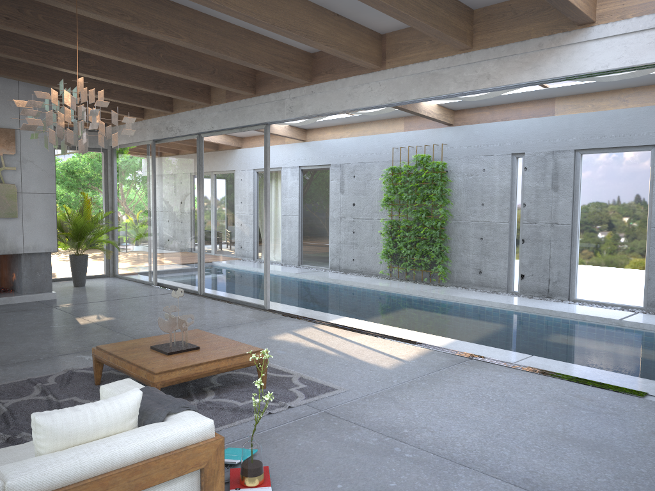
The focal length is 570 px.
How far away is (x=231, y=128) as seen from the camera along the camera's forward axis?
8.76 metres

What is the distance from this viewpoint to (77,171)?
11424 millimetres

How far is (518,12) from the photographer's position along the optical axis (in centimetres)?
527

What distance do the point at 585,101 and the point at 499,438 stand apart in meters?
7.03

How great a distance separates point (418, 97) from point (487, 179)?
461cm

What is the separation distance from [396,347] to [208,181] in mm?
4701

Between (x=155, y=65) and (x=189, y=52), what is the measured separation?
0.55 m

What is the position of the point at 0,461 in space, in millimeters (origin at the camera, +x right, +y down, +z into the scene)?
(-1611, 1066, 2792)

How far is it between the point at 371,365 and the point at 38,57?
18.6ft

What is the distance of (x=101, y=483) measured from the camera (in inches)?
95.1

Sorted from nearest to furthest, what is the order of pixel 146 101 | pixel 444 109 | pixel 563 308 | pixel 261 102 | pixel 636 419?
pixel 636 419 < pixel 261 102 < pixel 563 308 < pixel 146 101 < pixel 444 109

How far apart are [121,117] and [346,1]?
707cm

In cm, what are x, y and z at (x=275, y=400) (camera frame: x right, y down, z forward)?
(-42, 124, 452)

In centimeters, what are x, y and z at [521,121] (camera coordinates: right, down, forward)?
(336, -215, 981)

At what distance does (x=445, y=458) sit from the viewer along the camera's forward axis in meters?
3.57

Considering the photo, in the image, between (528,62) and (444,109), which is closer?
(528,62)

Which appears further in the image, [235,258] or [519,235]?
[519,235]

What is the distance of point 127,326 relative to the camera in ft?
23.8

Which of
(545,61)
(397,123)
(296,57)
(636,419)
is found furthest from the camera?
(397,123)

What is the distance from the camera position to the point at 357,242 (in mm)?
12685

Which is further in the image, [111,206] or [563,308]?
[111,206]

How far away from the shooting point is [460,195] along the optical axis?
1074 centimetres

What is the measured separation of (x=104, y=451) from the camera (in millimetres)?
2469
